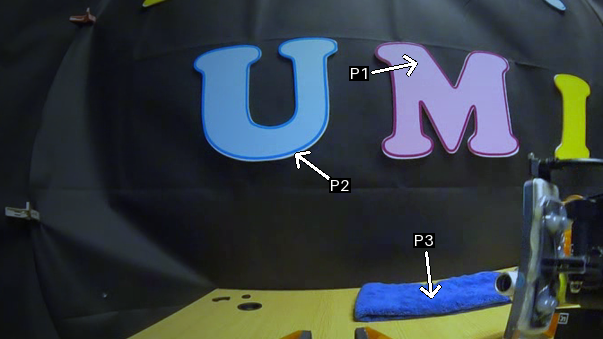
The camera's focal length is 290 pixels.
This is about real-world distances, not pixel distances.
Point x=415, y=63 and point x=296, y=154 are 38.0cm apart.
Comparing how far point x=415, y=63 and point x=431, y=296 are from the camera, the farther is point x=415, y=63.
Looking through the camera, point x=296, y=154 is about 63.3cm away.
